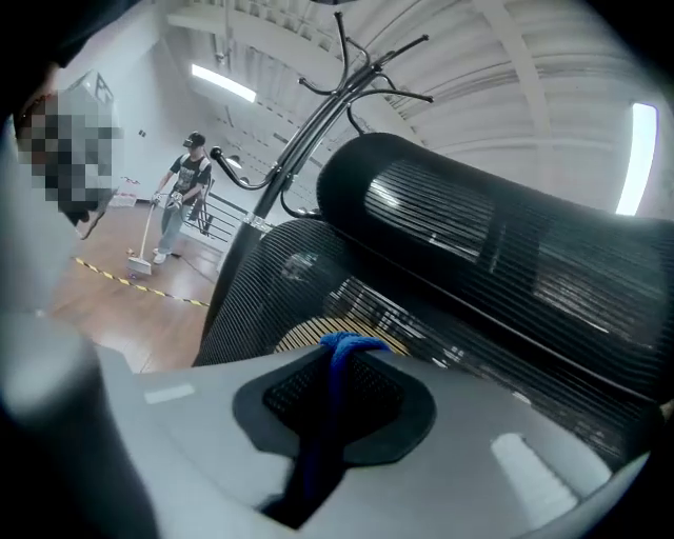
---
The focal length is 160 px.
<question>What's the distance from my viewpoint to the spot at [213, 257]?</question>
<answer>236.5 centimetres or so.</answer>
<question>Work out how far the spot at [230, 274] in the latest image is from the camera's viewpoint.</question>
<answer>Roughly 30.1 centimetres from the viewpoint.</answer>
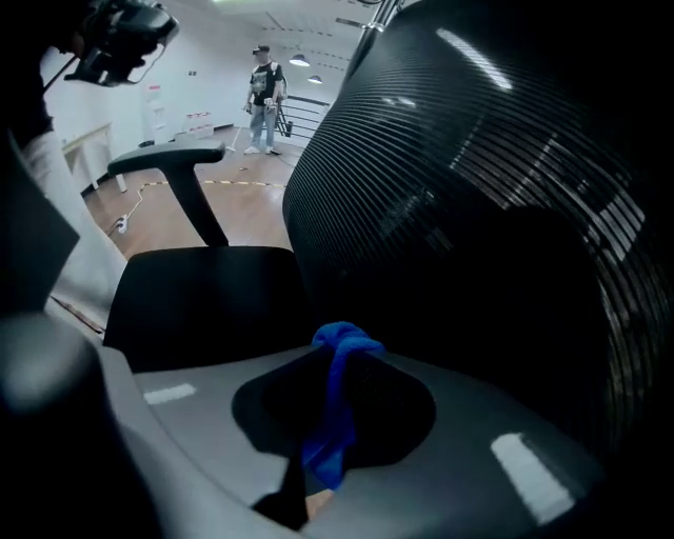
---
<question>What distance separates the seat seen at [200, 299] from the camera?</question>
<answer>That's 25.0 centimetres.</answer>
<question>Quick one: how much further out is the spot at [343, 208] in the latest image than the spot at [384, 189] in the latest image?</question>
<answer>Roughly 3.2 centimetres farther from the camera.</answer>
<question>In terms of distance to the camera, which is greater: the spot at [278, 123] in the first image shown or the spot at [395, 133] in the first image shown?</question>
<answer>the spot at [278, 123] in the first image shown</answer>
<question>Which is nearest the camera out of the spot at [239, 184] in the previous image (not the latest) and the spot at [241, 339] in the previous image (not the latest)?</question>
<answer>The spot at [241, 339] in the previous image (not the latest) is nearer the lens.</answer>
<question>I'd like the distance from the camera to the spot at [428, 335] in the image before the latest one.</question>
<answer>Looks like 9.4 centimetres.</answer>
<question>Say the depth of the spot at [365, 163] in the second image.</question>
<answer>Close to 12.4 centimetres.</answer>
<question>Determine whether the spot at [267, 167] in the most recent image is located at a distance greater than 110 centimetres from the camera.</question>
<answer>Yes</answer>
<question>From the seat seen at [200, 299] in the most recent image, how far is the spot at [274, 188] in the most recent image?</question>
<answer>150.0 centimetres or so.</answer>
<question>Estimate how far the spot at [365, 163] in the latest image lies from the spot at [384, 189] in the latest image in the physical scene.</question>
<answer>I get 3.5 centimetres.</answer>
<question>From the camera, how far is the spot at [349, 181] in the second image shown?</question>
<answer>Roughly 13.8 centimetres.</answer>
